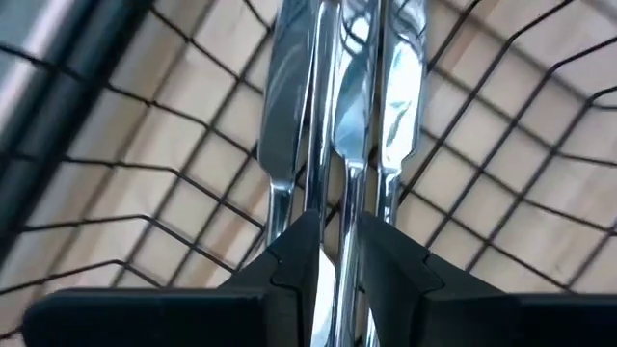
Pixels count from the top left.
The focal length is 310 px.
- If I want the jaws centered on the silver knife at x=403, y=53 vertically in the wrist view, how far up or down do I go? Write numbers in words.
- Up sixty millimetres
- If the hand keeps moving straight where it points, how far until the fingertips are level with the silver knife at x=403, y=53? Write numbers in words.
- Fifty-one millimetres
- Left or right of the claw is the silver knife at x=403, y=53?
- Right
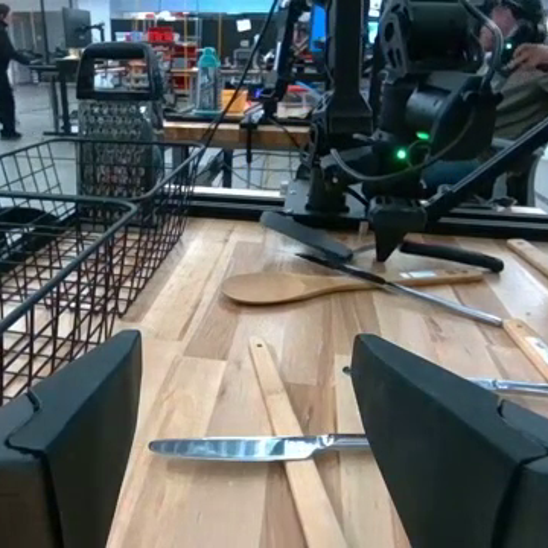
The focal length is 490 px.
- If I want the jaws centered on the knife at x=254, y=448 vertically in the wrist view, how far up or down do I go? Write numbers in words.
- Down one hundred fifty-two millimetres
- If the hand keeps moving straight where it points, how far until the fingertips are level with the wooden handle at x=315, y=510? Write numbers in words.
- One hundred fifteen millimetres
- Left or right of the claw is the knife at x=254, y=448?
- Right
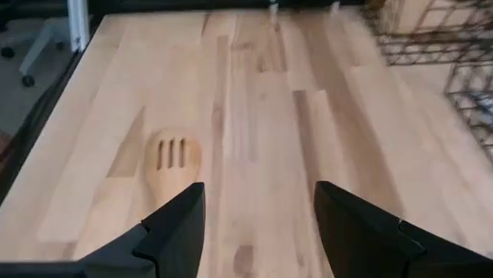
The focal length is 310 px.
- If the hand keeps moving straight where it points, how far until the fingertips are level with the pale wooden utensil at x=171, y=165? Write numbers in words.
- Two hundred eight millimetres
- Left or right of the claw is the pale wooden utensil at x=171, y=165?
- Left
